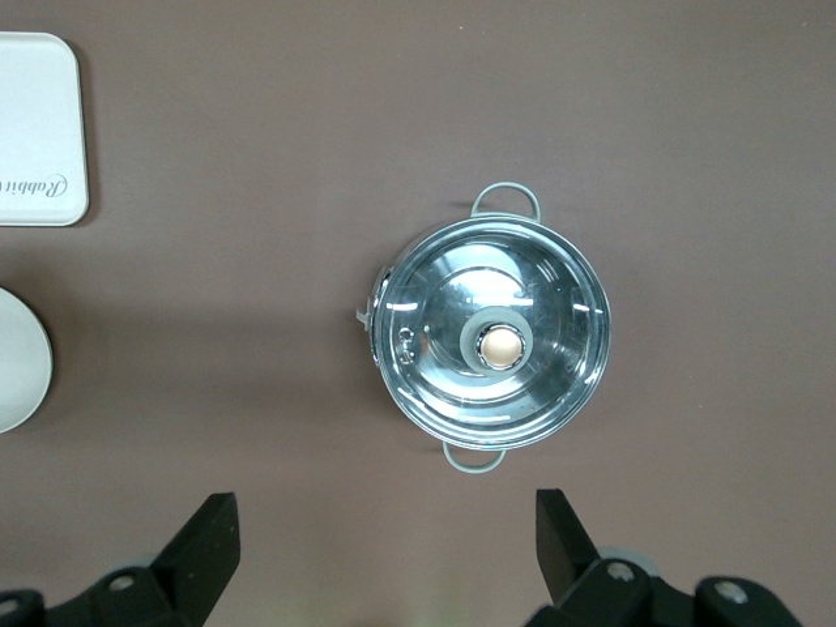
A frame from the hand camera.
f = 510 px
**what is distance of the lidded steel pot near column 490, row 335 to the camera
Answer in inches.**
Close to 18.2in.

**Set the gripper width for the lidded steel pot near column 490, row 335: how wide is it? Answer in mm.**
Roughly 240mm.

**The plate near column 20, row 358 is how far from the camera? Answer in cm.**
62.9cm, roughly.

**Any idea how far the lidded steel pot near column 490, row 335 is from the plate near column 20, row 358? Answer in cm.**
It's about 59.2cm.

